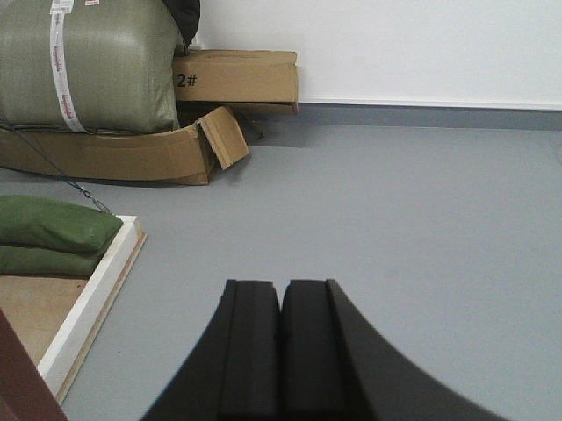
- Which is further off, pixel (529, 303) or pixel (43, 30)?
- Pixel (43, 30), it's more distant.
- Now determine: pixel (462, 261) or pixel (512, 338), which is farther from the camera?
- Pixel (462, 261) is the more distant one.
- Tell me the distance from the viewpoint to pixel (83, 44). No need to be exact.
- Approximately 5 feet.
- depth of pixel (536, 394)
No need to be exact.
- Maybe 3 feet.
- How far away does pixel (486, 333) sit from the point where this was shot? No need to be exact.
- The camera is 4 feet from pixel (486, 333).
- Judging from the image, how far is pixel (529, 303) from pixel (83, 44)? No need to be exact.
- Roughly 5 feet in a straight line.
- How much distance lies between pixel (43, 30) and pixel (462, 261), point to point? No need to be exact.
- It comes to 5 feet.
